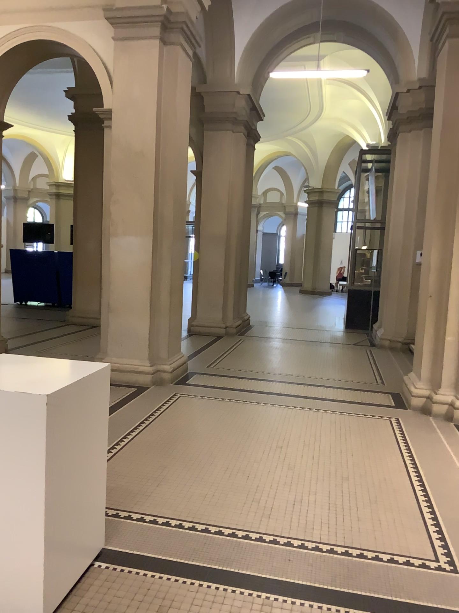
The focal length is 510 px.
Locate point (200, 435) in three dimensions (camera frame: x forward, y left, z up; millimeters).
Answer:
(4355, 237, -1160)

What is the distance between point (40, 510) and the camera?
6.66ft

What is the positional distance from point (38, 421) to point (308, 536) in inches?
67.3

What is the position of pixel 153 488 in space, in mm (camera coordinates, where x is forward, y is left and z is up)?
(3352, 497, -1239)

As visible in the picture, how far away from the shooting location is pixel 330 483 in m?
3.56

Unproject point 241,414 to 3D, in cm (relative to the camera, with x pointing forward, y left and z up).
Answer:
(497, -13, -111)

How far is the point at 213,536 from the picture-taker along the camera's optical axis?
283cm

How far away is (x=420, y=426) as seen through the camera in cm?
483

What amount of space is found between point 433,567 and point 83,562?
5.82 feet

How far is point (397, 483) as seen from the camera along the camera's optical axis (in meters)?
3.62

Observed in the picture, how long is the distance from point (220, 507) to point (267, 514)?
298 millimetres

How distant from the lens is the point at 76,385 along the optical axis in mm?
2268

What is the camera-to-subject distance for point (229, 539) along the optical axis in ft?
9.25

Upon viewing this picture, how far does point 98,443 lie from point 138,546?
26.1 inches

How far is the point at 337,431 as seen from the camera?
462cm

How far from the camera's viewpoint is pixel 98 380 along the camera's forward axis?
249 centimetres
